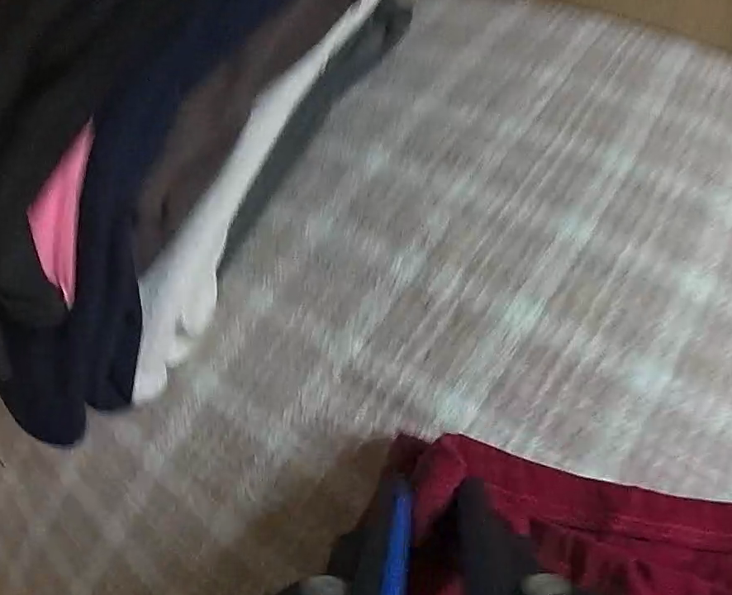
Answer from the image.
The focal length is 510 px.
> Tell me how far into the scene the spot at [90, 441] sits, measured from the camera.
1) 0.841m 2) 0.224m 3) 0.115m 4) 0.434m
2)
> How far back is the spot at [260, 487] relative to the spot at [510, 450], as seen by the camera?
1) 0.026m 2) 0.014m
1)
> What's the camera's distance to the spot at [160, 459]?
1) 0.076m 2) 0.046m 3) 0.123m 4) 0.201m
4)
> I'd like the distance from the camera to the spot at [480, 164].
1) 0.216m 2) 0.426m 3) 0.110m
1)
> Give me the range from the camera to the spot at [724, 88].
1) 0.026m 2) 0.191m 3) 0.050m 4) 0.098m
2)
> Camera-to-spot at [405, 116] range?
1) 0.480m 2) 0.251m
2)
